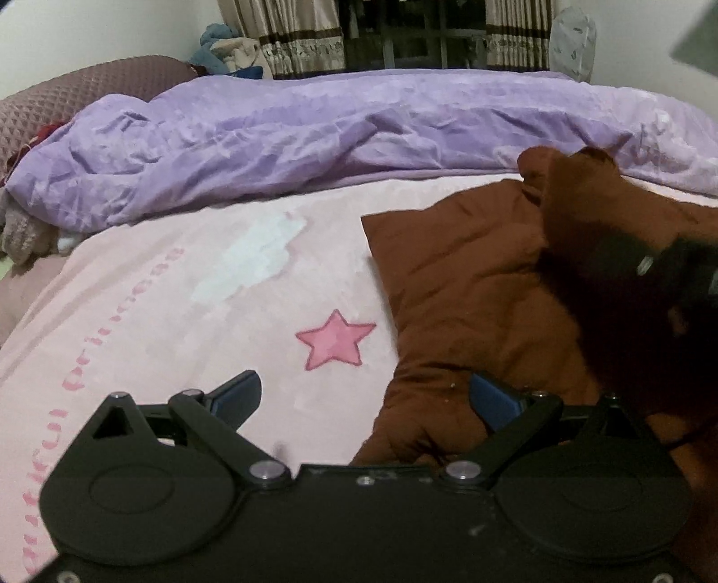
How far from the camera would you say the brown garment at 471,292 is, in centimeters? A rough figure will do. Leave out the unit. 18
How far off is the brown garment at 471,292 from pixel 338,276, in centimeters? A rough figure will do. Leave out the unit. 12
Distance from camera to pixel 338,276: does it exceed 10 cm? yes
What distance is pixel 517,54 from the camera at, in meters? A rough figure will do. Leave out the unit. 1.61
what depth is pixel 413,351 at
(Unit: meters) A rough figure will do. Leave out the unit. 0.17
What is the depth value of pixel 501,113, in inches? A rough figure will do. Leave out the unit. 15
